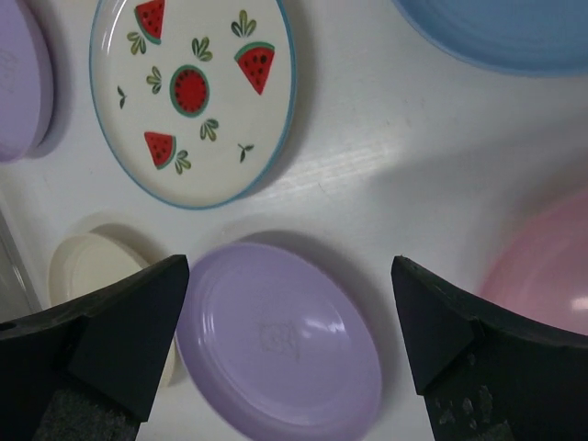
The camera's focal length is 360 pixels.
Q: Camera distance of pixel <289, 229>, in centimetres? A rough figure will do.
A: Looks like 29 centimetres.
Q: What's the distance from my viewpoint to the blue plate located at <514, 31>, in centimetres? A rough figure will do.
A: Depth: 19 centimetres.
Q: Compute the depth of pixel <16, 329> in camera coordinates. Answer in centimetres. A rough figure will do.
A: Pixel <16, 329> sits about 7 centimetres away.
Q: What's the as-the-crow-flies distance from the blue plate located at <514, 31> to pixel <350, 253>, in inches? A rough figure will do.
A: Roughly 7 inches in a straight line.
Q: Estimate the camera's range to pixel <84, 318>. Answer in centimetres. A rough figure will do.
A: It's about 8 centimetres away.
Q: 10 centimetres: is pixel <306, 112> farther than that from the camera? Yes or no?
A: yes
